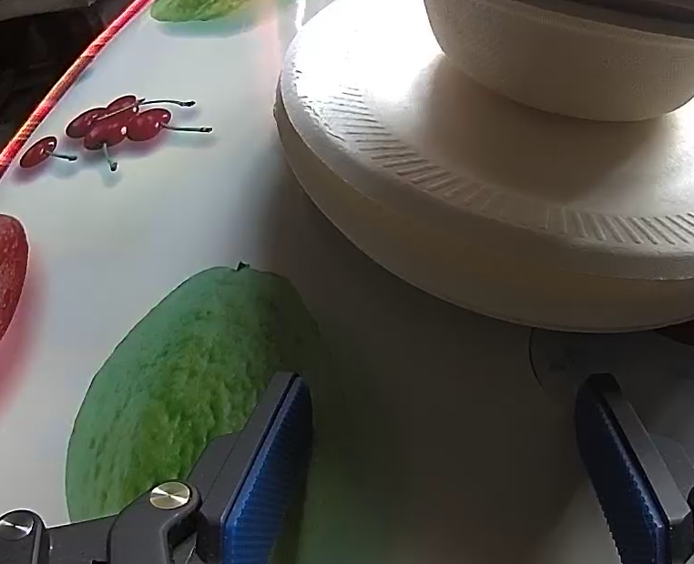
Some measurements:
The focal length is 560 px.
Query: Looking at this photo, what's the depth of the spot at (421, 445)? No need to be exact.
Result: 12 cm
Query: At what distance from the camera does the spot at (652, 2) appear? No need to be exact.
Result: 9 cm
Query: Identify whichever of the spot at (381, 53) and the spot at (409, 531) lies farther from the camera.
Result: the spot at (381, 53)
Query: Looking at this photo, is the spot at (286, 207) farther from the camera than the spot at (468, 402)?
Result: yep
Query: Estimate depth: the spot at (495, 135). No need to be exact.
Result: 15 cm
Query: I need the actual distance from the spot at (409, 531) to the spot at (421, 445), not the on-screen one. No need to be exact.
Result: 2 cm
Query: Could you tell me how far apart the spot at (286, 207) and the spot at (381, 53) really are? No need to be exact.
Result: 6 cm
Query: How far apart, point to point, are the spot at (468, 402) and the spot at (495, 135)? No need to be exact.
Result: 7 cm
